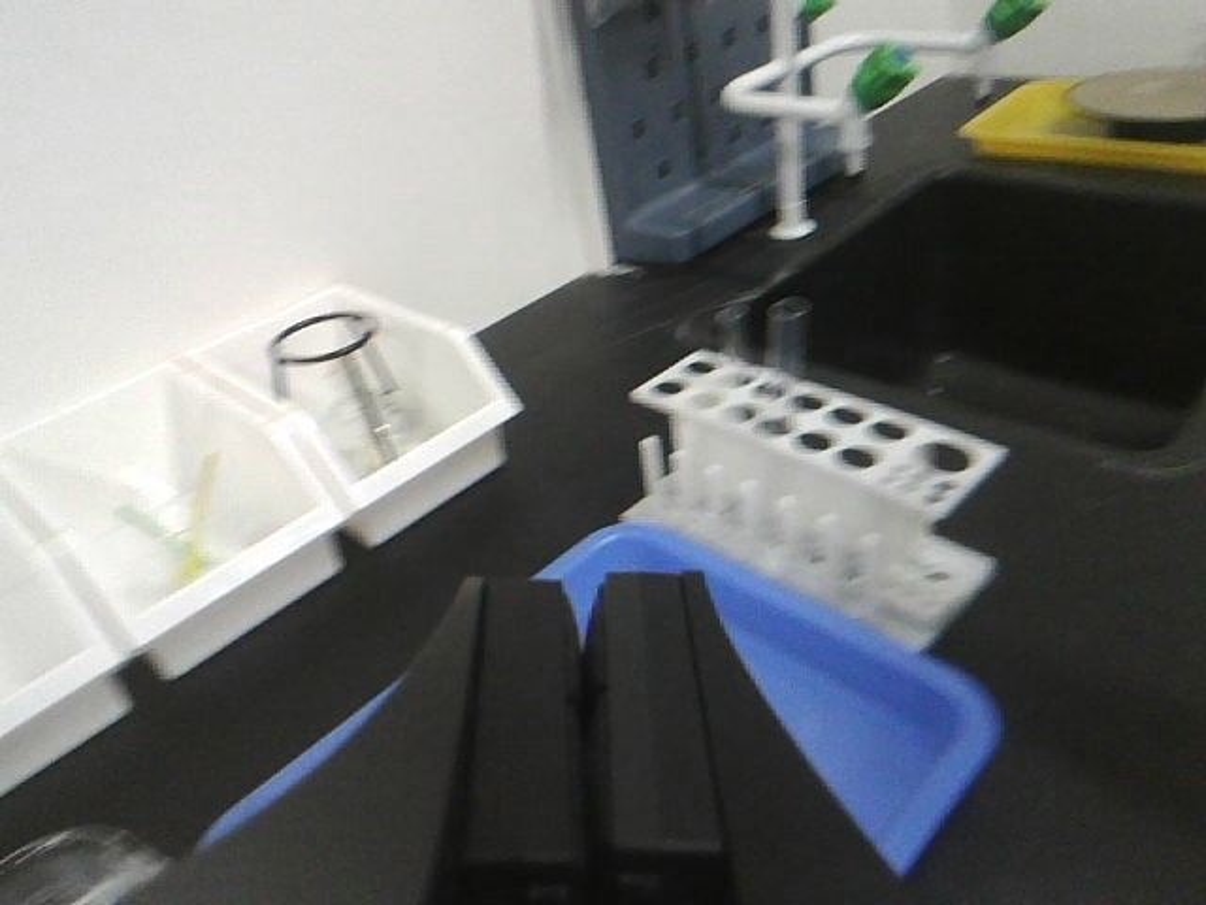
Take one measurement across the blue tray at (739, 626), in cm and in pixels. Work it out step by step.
Actual size ≈ 26.0 cm
Opposite edges: (610, 528), (962, 796)
Size in pixels = sqrt((962 - 610)^2 + (796 - 528)^2) = 442 px
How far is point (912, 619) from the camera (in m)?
0.540
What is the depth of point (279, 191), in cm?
78.5
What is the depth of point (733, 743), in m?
0.088
